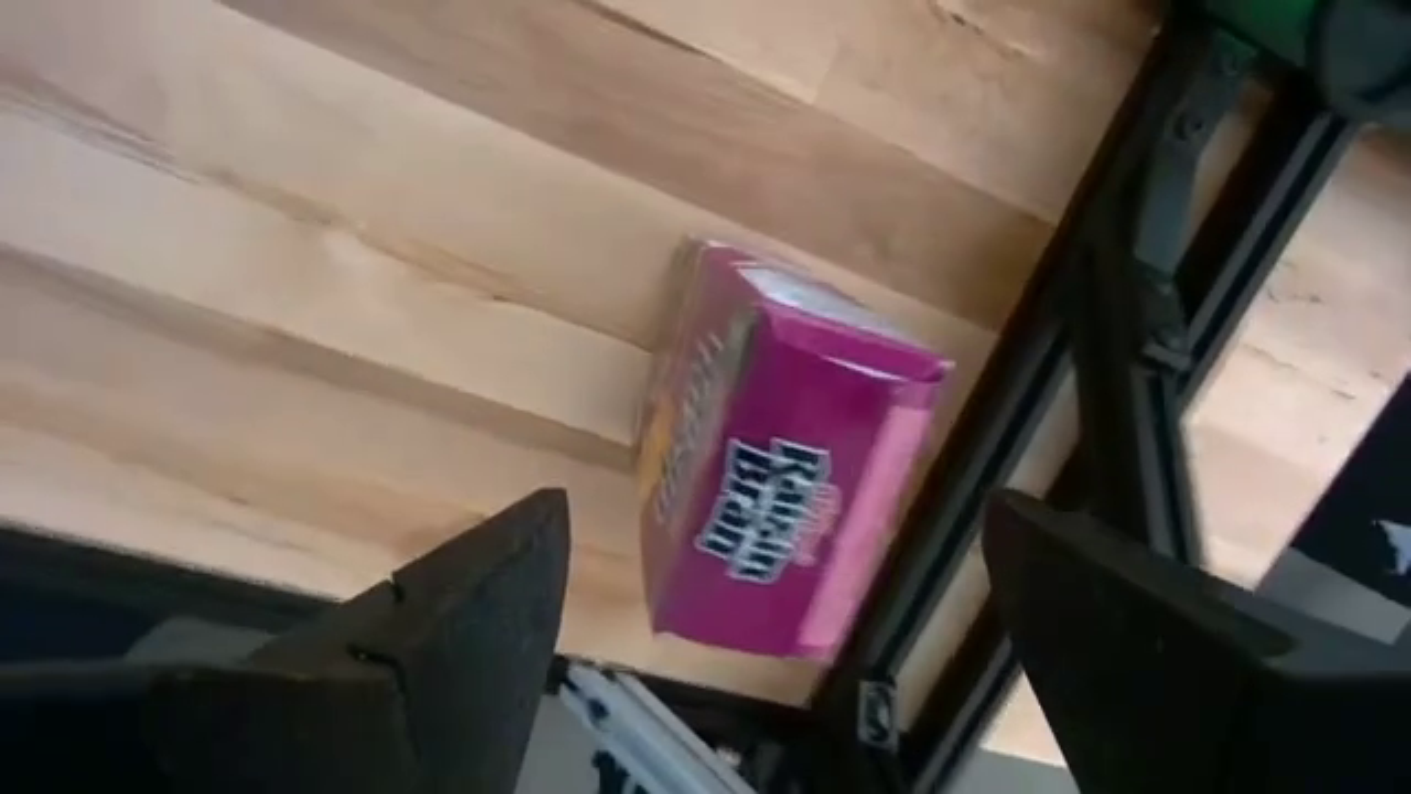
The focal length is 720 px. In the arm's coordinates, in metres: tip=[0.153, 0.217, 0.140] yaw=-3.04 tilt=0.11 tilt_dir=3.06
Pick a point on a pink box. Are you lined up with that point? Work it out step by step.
Pink box: pixel (783, 475)
Spot straight below the gripper: (761, 437)
Gap right in the picture ≈ 0.004 m
Gap up in the picture ≈ -0.007 m
Picture right, in the arm's axes = (cos(yaw), sin(yaw)) = (cos(-3.04), sin(-3.04)) = (-0.995, -0.101)
Picture up, in the arm's axes = (-sin(yaw), cos(yaw)) = (0.101, -0.995)
Move = gap right * picture right + gap up * picture up = 0.004 * (-0.995, -0.101) + (-0.007) * (0.101, -0.995) = (-0.005, 0.007) m
Goal = tip + move = (0.153, 0.217) + (-0.005, 0.007) = (0.148, 0.224) m
Length of the move = sqrt((-0.005)^2 + 0.007^2) = 0.009 m
Lined up (within 0.02 m)? 0.009 < 0.02, so yes
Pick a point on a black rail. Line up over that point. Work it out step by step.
Black rail: pixel (1103, 376)
Spot straight below the gripper: (761, 437)
Gap right in the picture ≈ 0.116 m
Gap up in the picture ≈ -0.017 m (measured parallel to the ground, though from here the point appears above the landing spot)
Picture right, in the arm's axes = (cos(yaw), sin(yaw)) = (cos(-3.04), sin(-3.04)) = (-0.995, -0.101)
Picture up, in the arm's axes = (-sin(yaw), cos(yaw)) = (0.101, -0.995)
Move = gap right * picture right + gap up * picture up = 0.116 * (-0.995, -0.101) + (-0.017) * (0.101, -0.995) = (-0.117, 0.005) m
Goal = tip + move = (0.153, 0.217) + (-0.117, 0.005) = (0.036, 0.222) m
Length of the move = sqrt((-0.117)^2 + 0.005^2) = 0.117 m
Lined up before moving (within 0.02 m)? 0.117 >= 0.02, so no
